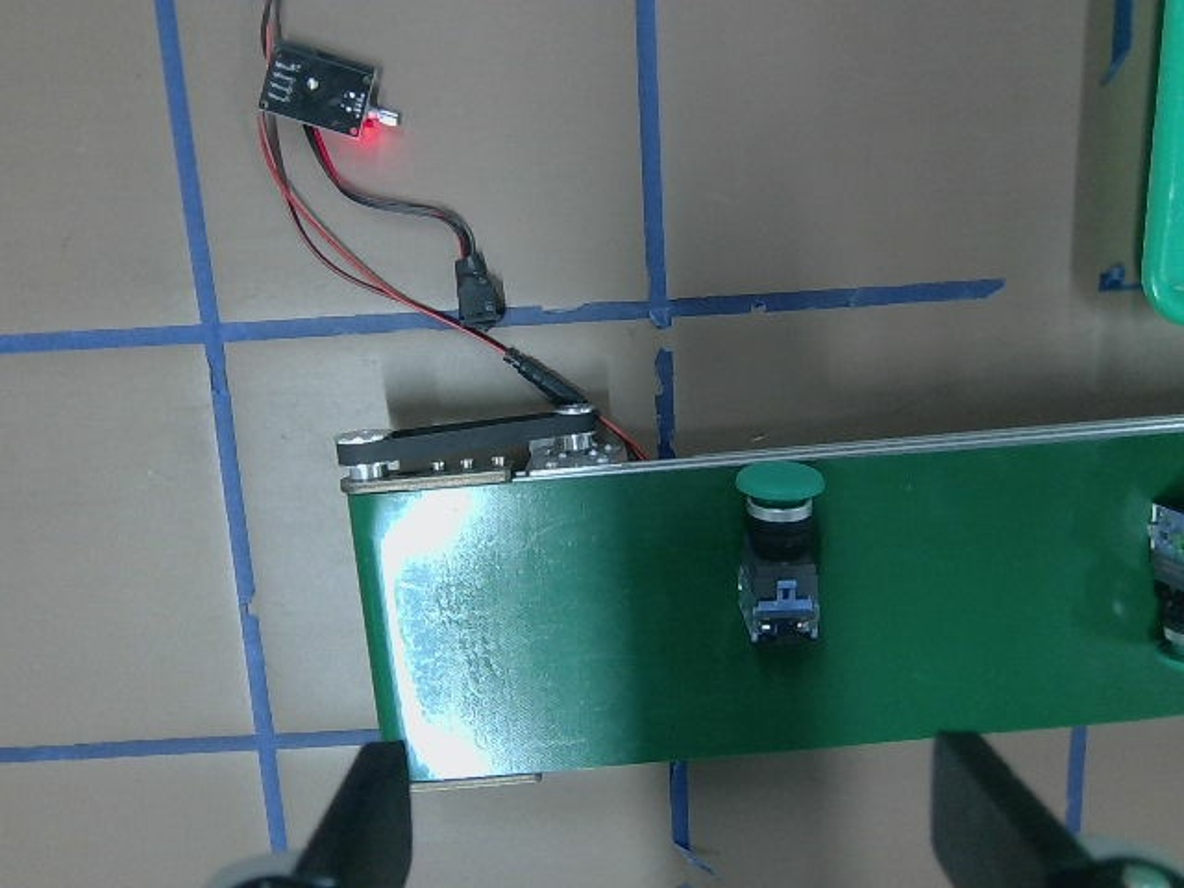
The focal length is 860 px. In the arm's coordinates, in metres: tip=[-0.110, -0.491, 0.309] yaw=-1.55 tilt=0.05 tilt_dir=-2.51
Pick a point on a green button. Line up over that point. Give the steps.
Green button: at (770, 481)
Spot straight below the gripper: (613, 491)
Offset right in the image ≈ 0.072 m
Offset up in the image ≈ 0.005 m
Image right, in the arm's axes = (cos(yaw), sin(yaw)) = (cos(-1.55), sin(-1.55)) = (0.021, -1.000)
Image up, in the arm's axes = (-sin(yaw), cos(yaw)) = (1.000, 0.021)
Move = offset right * image right + offset up * image up = 0.072 * (0.021, -1.000) + 0.005 * (1.000, 0.021) = (0.007, -0.072) m
New position = tip + move = (-0.110, -0.491) + (0.007, -0.072) = (-0.103, -0.563) m
Distance to move = sqrt(0.007^2 + (-0.072)^2) = 0.072 m
Lined up already (within 0.02 m)? 0.072 >= 0.02, so no
